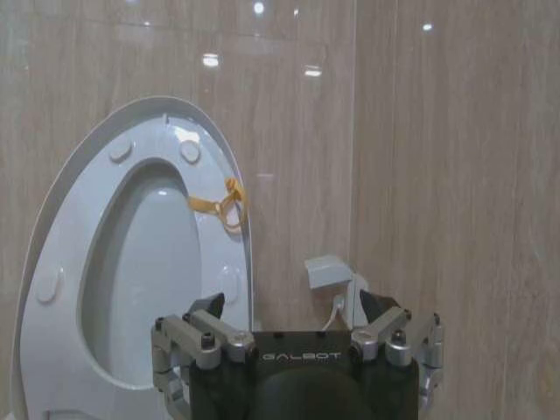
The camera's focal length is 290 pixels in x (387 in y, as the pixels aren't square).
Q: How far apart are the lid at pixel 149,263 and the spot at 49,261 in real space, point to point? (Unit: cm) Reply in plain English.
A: 15.6 cm
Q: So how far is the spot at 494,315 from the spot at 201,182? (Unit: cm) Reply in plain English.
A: Somewhere around 46.7 cm.
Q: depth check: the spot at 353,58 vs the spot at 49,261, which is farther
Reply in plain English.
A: Farther: the spot at 353,58
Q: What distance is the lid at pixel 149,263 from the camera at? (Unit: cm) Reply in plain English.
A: About 54.8 cm.
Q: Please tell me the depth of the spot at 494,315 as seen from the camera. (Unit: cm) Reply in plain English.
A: About 32.1 cm from the camera.
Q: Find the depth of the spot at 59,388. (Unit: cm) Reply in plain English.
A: Looks like 45.3 cm.
